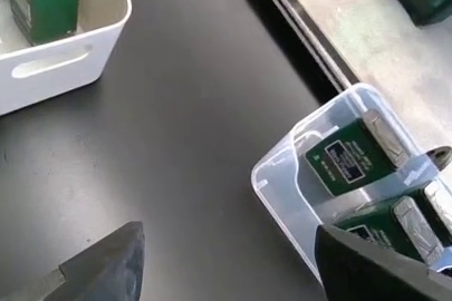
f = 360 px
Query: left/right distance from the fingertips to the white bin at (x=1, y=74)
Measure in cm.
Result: Measured sideways from the fingers, the position of the white bin at (x=1, y=74) is 13.9 centimeters left.
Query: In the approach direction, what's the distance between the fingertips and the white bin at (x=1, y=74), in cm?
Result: Projected onto the approach axis, the distance from the fingertips to the white bin at (x=1, y=74) comes to 14.8 centimeters.
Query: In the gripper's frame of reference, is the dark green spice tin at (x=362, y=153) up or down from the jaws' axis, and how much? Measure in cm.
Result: For the arm to point straight at the dark green spice tin at (x=362, y=153), its up/down shift in the gripper's own frame is 4.1 centimeters down.
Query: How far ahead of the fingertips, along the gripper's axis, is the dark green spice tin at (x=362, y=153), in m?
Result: In the gripper's forward direction, the gap from the tips to the dark green spice tin at (x=362, y=153) measures 0.221 meters.
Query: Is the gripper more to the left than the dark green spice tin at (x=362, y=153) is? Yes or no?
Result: Yes
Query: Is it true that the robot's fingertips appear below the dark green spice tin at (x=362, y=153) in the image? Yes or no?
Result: Yes.
